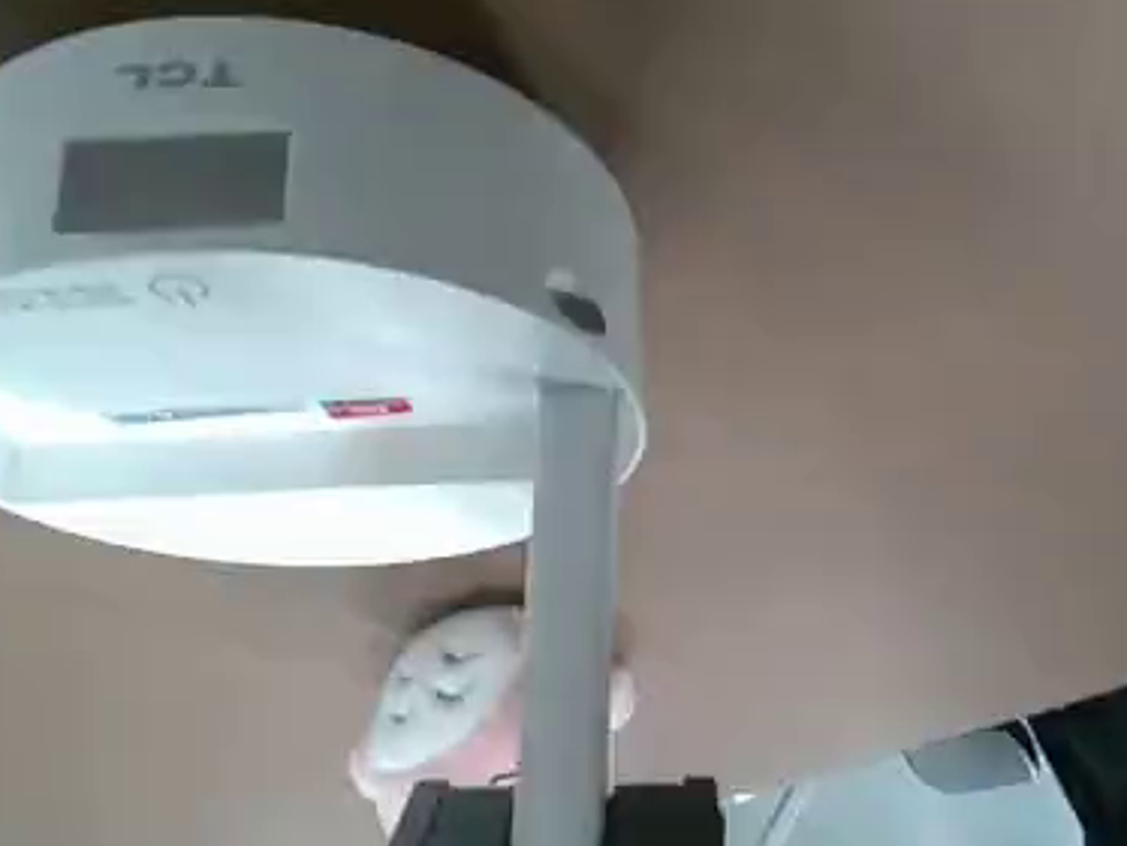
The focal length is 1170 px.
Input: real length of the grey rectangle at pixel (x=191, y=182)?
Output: 1.1 inches
